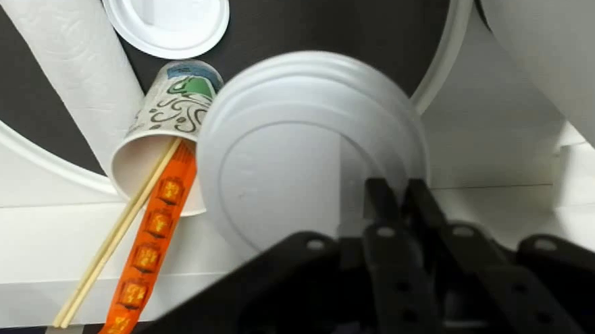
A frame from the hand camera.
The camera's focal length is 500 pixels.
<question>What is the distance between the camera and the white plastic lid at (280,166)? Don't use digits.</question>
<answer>eighteen centimetres</answer>
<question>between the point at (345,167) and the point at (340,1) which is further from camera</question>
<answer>the point at (340,1)</answer>
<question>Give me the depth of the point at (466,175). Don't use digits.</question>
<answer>fifty-six centimetres</answer>
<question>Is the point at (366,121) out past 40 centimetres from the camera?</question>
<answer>no</answer>
